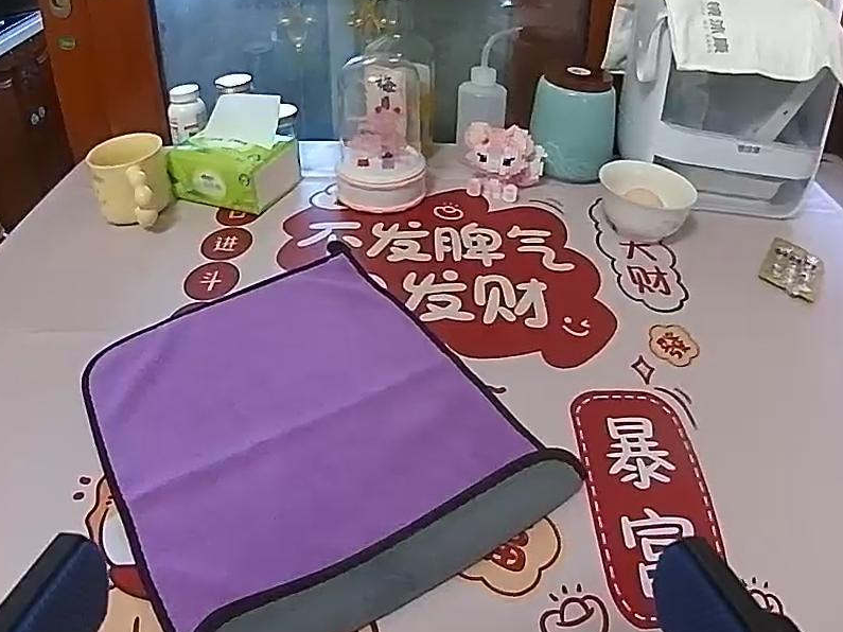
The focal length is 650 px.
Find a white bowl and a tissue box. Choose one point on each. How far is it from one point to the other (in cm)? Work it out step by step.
White bowl: pixel (651, 199), depth: about 67.7 cm
Tissue box: pixel (209, 171), depth: about 72.0 cm
Gap across the image: about 50.6 cm
Depth gap = 72.0 - 67.7 = 4.3 cm
Total distance = sqrt(gap across the image^2 + depth gap^2) = sqrt(50.6^2 + 4.3^2) = 50.8 cm
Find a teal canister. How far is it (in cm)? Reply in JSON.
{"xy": [575, 99], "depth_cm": 71.4}
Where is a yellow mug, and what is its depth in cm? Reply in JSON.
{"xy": [126, 165], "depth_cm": 66.3}
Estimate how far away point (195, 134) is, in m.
0.810
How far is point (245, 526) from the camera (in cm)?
42.4
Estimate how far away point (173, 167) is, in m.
0.737
